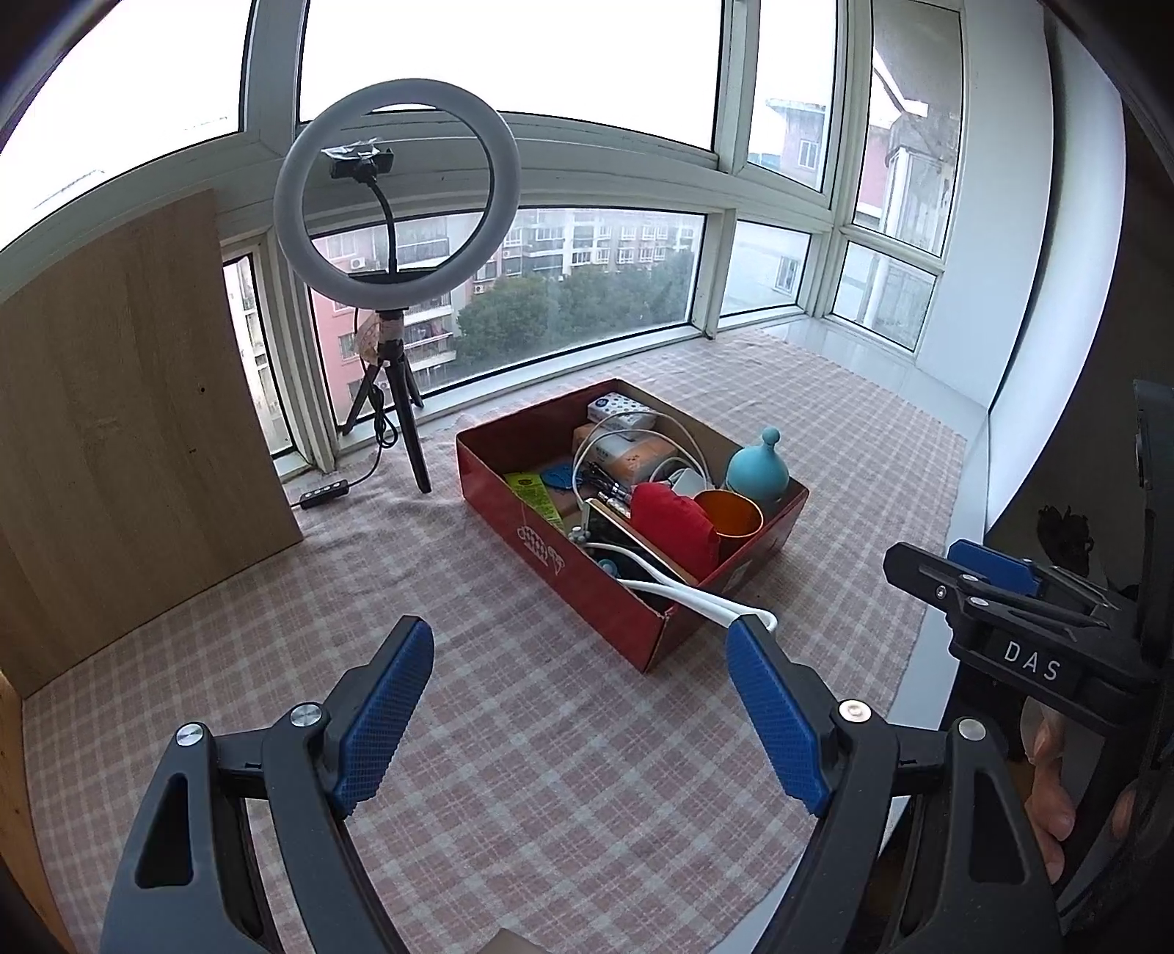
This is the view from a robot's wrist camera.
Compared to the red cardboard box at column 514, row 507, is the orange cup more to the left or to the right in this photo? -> right
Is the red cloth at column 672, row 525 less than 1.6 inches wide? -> no
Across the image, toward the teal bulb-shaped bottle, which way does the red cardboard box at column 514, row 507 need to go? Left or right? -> right
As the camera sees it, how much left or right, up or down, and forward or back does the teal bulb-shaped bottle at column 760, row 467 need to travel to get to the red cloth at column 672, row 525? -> left: 3.9 inches, then down: 2.1 inches, then back: 1.5 inches
